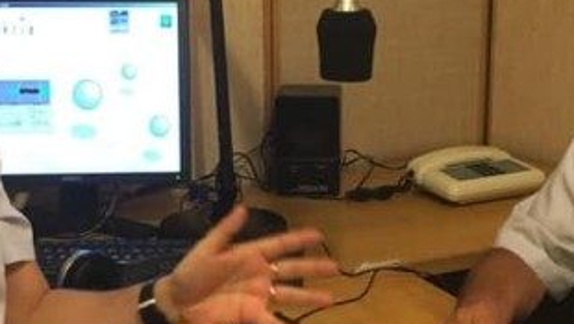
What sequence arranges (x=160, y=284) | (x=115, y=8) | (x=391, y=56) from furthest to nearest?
(x=391, y=56) → (x=115, y=8) → (x=160, y=284)

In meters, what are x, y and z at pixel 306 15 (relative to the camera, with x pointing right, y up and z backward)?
(0.04, 0.31, -2.50)

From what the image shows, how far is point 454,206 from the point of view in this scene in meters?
2.36

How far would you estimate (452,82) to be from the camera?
8.83 feet

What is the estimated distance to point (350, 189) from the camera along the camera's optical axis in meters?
2.46

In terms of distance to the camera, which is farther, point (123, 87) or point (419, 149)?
point (419, 149)

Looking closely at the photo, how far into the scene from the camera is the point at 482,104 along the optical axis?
2.73 metres

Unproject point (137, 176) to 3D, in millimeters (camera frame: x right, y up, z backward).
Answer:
(-283, -28, -2260)

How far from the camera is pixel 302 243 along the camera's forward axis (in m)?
1.55

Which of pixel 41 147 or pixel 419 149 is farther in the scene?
pixel 419 149

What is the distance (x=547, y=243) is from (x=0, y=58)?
40.7 inches

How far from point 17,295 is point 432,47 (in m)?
1.32

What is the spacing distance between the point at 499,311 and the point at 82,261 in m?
0.65

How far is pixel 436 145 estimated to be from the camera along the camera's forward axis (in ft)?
8.86

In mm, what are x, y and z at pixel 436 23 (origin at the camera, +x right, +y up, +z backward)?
(331, 309, -2647)

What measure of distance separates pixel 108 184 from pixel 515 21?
97 centimetres

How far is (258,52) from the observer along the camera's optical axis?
2.49 metres

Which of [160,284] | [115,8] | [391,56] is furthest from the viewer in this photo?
[391,56]

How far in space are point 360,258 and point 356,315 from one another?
0.88 ft

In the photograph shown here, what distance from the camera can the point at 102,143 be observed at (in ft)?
7.35

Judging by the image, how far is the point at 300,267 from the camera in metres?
1.54

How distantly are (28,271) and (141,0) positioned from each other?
2.41ft

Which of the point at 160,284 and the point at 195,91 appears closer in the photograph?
the point at 160,284
